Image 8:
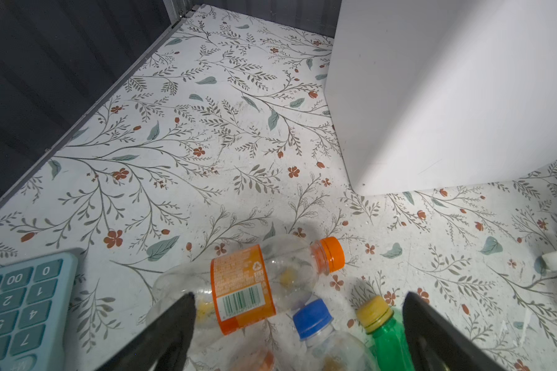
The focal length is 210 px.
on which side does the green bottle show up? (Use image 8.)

Right.

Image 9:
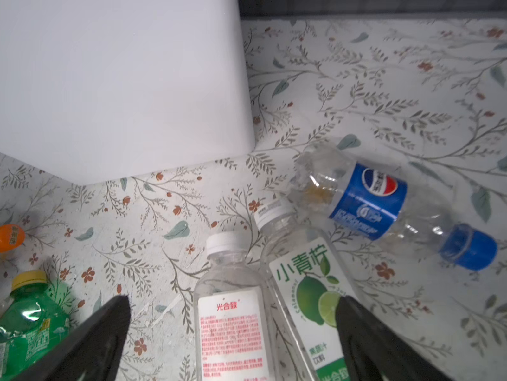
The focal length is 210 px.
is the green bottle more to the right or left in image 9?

Left.

